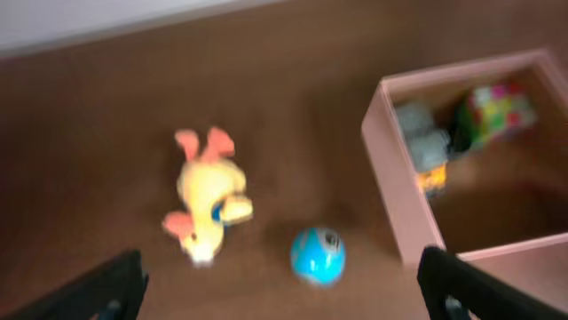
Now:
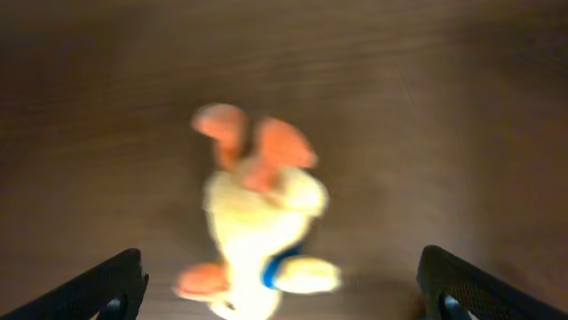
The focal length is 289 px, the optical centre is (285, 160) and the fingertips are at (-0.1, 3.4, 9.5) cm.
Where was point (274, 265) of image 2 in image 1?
[218, 206]
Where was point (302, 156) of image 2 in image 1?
[230, 147]
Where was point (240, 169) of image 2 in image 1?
[199, 157]
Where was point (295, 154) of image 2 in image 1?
[227, 145]
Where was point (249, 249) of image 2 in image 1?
[204, 197]
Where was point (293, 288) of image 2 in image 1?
[230, 216]
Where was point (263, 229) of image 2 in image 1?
[212, 184]
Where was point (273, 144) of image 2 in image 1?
[216, 140]
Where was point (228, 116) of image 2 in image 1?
[189, 134]
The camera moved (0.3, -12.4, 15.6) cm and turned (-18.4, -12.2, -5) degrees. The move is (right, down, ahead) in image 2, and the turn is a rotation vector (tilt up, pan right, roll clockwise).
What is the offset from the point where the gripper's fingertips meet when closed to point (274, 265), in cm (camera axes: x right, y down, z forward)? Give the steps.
Match in image 1: (218, 206)
Lens distortion: small
Corrected for the turn = (218, 206) rotated by (18.4, 12.2, 5) degrees = (281, 109)
Parallax in y = 109 - 265 = -156 px
Pixels from centre = 109 - 160 = -51 px
Depth = (focal length * move down - pixels from centre * move ahead) / parallax = (289 * (-12.4) - (-51) * 15.6) / (-156) = (-3583.6 - (-795.6)) / (-156) = -2788 / (-156) = 17.9 cm
Right of the camera = (x - centre x) * depth / focal length = (274 - 285) * 17.9 / 289 = -0.7 cm
Down from the camera = (y - centre y) * depth / focal length = (265 - 160) * 17.9 / 289 = 6.5 cm
Offset = (right, down, depth) - fingertips = (-0.7, 6.5, 17.9) - (-0.1, 3.4, 9.5) = (-0.6, 3.1, 8.4) cm
Would the fingertips close on that exact spot? no
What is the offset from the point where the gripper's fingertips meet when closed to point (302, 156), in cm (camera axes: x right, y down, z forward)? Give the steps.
Match in image 1: (230, 147)
Lens distortion: small
Corrected for the turn = (230, 147) rotated by (18.4, 12.2, 5) degrees = (297, 48)
Parallax in y = 48 - 156 = -108 px
Pixels from centre = 48 - 160 = -112 px
Depth = (focal length * move down - pixels from centre * move ahead) / parallax = (289 * (-12.4) - (-112) * 15.6) / (-108) = (-3583.6 - (-1747.2)) / (-108) = -1836.4 / (-108) = 17.0 cm
Right of the camera = (x - centre x) * depth / focal length = (302 - 285) * 17.0 / 289 = 1.0 cm
Down from the camera = (y - centre y) * depth / focal length = (156 - 160) * 17.0 / 289 = -0.2 cm
Offset = (right, down, depth) - fingertips = (1.0, -0.2, 17.0) - (-0.1, 3.4, 9.5) = (1.1, -3.6, 7.5) cm
Would the fingertips close on that exact spot? no
